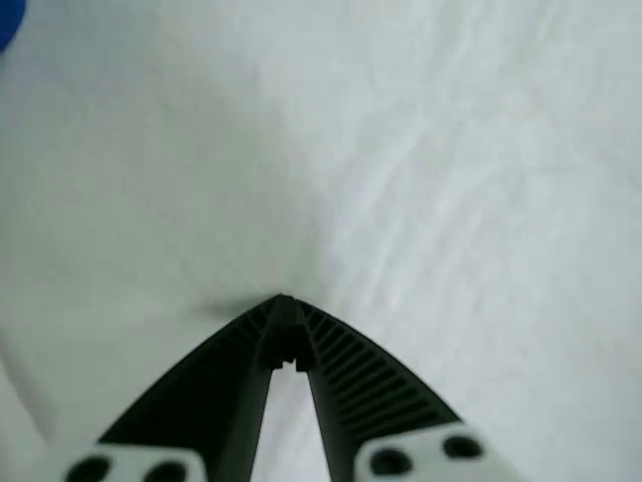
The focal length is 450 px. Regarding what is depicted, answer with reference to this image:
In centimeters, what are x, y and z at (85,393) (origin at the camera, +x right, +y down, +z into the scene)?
(-6.8, 4.3, 13.1)

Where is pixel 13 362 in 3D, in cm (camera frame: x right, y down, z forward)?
(-8.7, 3.4, 12.9)

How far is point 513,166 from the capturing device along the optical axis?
0.383ft

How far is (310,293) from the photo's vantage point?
0.12 meters

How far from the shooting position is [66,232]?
12.1 centimetres

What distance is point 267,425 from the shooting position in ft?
0.43

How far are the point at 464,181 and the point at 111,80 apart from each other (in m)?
0.09

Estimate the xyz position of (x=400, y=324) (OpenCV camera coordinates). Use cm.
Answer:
(2.2, 2.3, 12.6)

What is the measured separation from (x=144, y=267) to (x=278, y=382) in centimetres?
4.9

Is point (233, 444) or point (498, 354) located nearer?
point (233, 444)

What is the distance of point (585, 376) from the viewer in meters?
0.13

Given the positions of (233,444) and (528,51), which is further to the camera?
(528,51)

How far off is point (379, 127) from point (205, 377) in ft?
0.24

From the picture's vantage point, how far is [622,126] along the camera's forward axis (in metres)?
0.11

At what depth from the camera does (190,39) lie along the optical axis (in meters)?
0.11

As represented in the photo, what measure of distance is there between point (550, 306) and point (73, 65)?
0.455 feet

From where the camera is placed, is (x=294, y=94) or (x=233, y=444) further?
(x=294, y=94)

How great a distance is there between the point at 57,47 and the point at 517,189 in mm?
121

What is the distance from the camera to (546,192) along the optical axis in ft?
0.39

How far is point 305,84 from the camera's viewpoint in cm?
11.3

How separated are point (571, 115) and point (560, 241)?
32 millimetres
